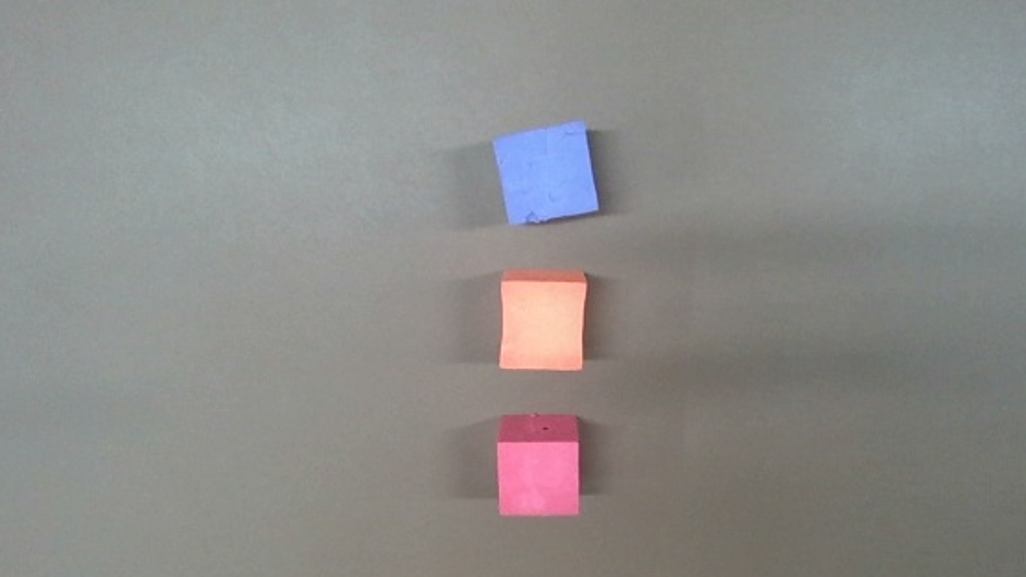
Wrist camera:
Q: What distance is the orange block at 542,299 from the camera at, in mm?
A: The camera is 499 mm from the orange block at 542,299.
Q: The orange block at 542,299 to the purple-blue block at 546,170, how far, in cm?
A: ~8.7 cm
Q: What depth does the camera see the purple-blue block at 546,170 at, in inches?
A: About 18.7 in from the camera.
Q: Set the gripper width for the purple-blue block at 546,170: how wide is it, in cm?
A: 6.0 cm or so.
